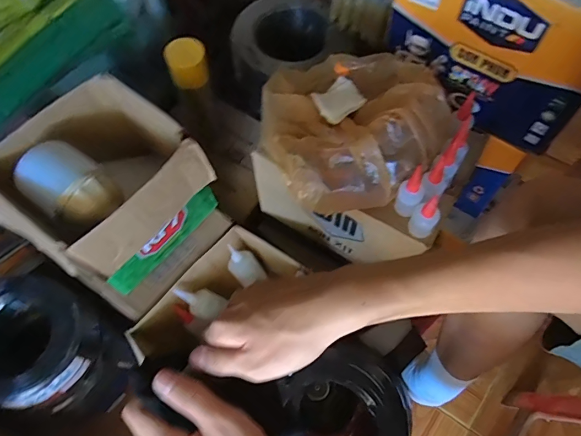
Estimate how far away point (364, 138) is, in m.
0.505
